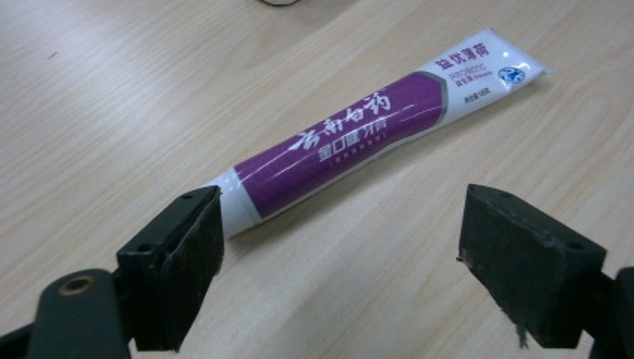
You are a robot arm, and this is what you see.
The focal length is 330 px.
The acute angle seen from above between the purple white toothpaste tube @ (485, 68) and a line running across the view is 31°.
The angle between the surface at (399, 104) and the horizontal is 22°.
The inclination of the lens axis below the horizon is 60°.
